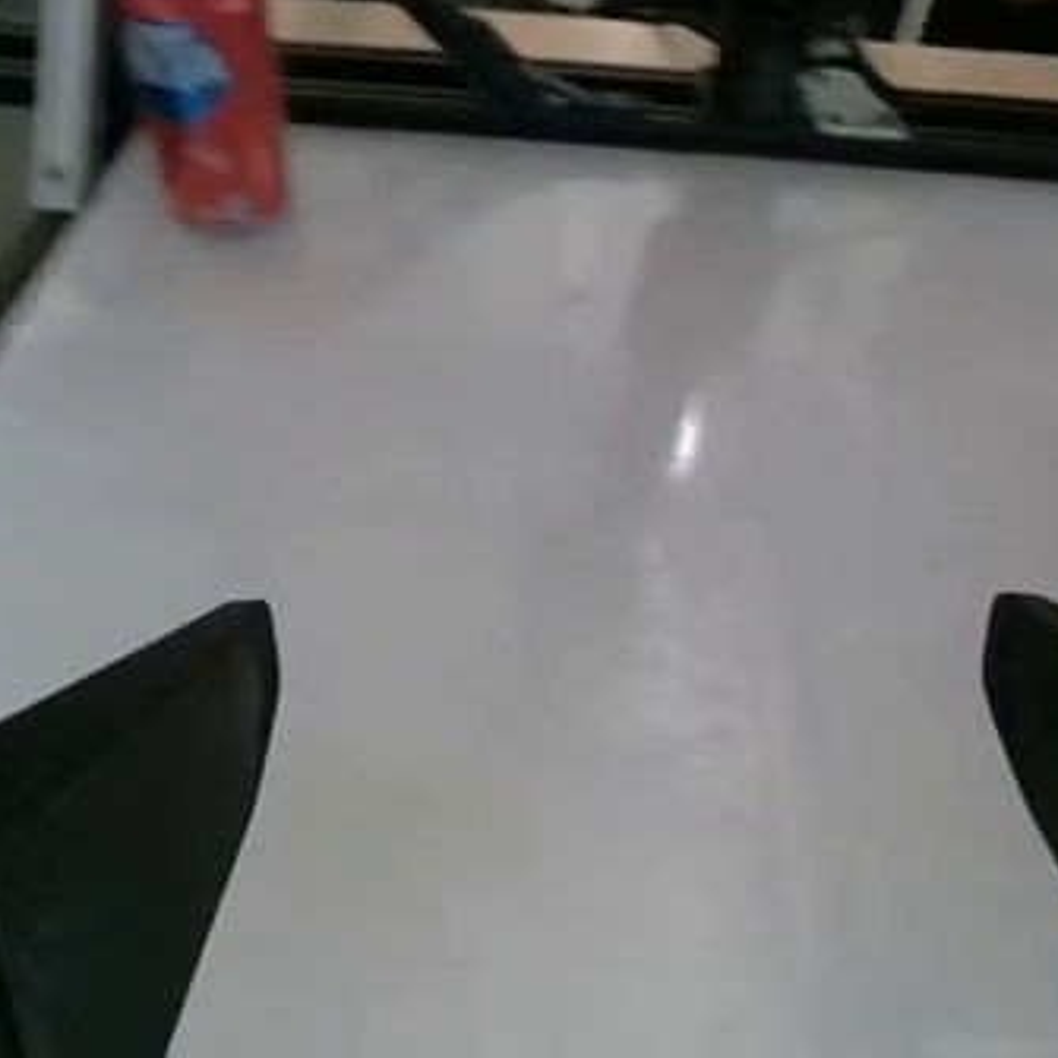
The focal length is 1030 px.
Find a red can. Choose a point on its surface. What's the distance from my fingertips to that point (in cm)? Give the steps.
Where the fingertips would meet: at (638, 657), depth ≈ 10.9 cm
Red can: at (197, 17), depth ≈ 43.3 cm
Forward = object depth - fingertip depth = 43.3 - 10.9 = 32.4 cm
Right of the fingertips ≈ -15.5 cm
Down from the fingertips ≈ -21.6 cm
Distance = sqrt(forward^2 + right^2 + down^2) = sqrt(32.4^2 + (-15.5)^2 + (-21.6)^2) = 41.9 cm
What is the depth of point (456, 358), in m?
0.45
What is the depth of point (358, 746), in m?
0.32
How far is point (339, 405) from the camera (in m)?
0.43
